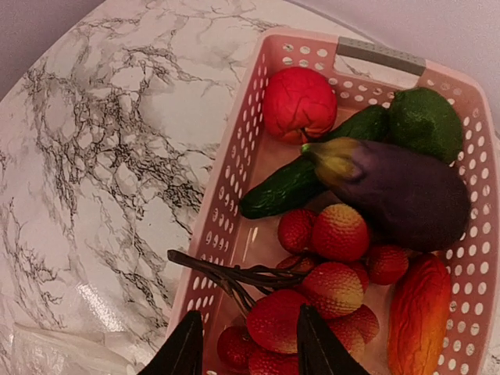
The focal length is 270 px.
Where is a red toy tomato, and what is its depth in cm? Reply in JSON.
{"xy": [299, 105], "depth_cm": 19.6}
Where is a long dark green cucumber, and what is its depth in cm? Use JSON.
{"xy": [294, 183], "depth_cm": 19.9}
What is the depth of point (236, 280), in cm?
15.1
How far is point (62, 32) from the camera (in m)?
0.41
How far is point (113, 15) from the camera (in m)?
0.38
